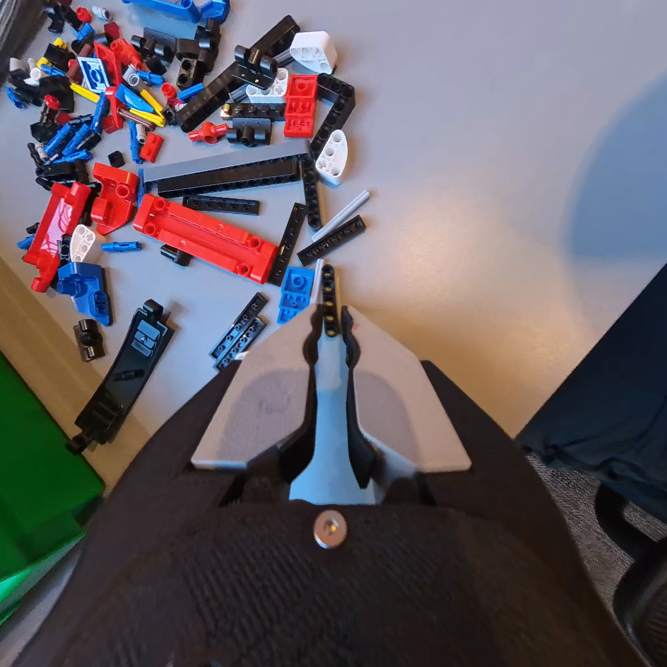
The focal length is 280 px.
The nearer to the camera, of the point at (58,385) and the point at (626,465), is the point at (58,385).
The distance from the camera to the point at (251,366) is 3.6 inches.
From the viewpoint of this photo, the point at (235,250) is 6.4 inches away.
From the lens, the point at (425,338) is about 6.0 inches away.
